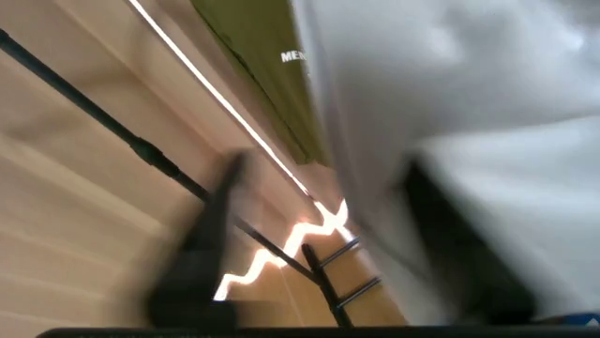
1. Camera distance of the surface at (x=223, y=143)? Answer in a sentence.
The surface at (x=223, y=143) sits 84.8cm from the camera.
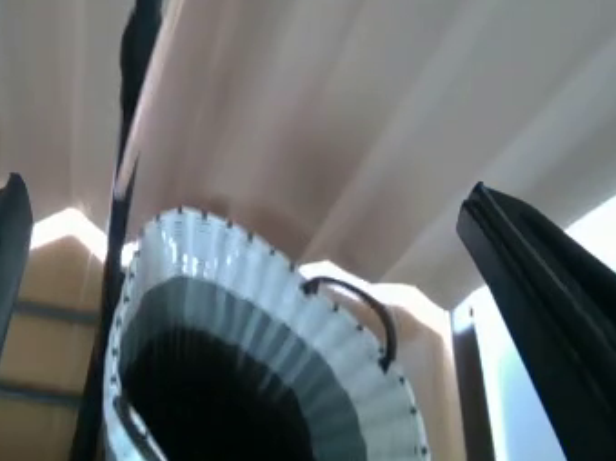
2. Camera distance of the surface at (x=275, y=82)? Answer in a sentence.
The surface at (x=275, y=82) sits 78.5cm from the camera.
